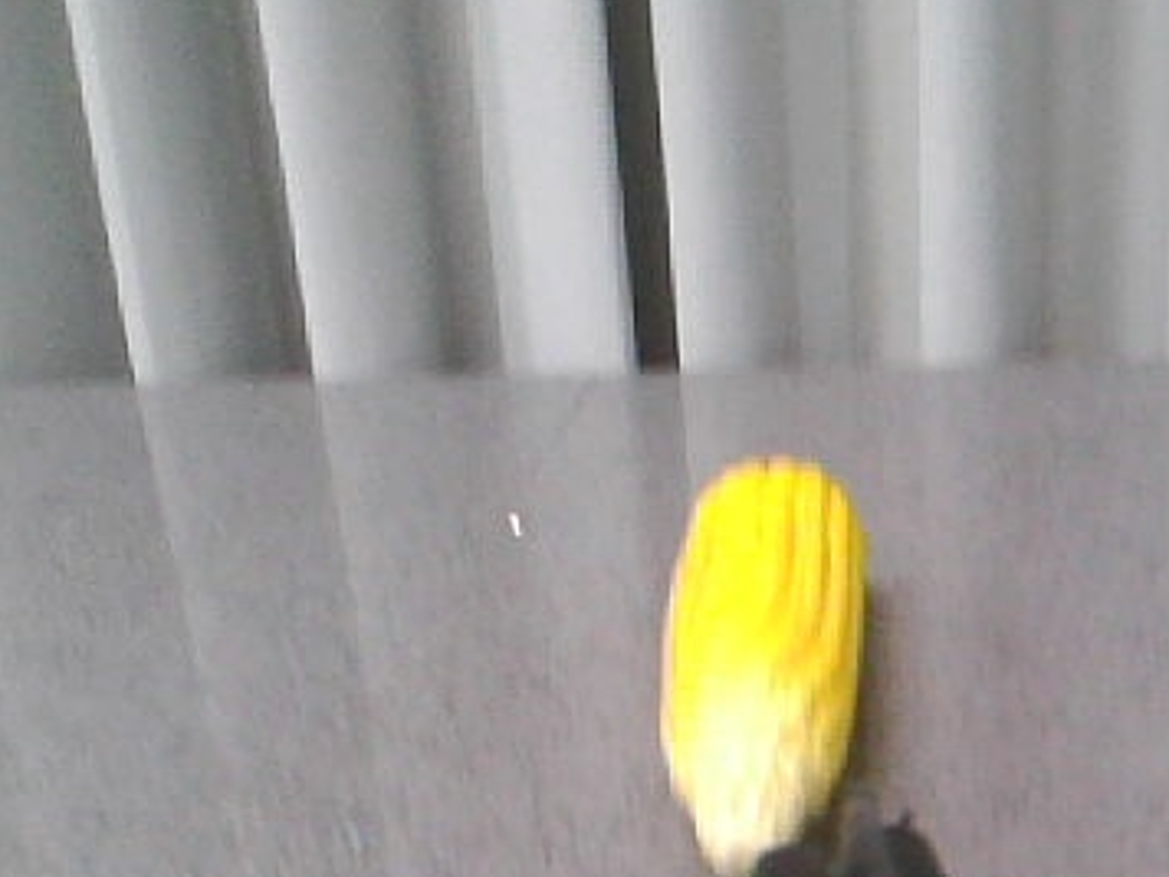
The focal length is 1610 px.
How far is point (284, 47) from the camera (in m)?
0.72
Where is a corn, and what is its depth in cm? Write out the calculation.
Location: (770, 589)
Edges: (664, 666), (857, 679)
Apparent size = √((857 - 664)² + (679 - 666)²) = 193 px
Real size ≈ 4.5 cm
Depth = focal length · real size / apparent size = 1610 · 4.5 / 193 = 37.5 cm
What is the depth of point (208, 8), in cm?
73.4
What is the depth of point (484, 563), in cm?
53.7
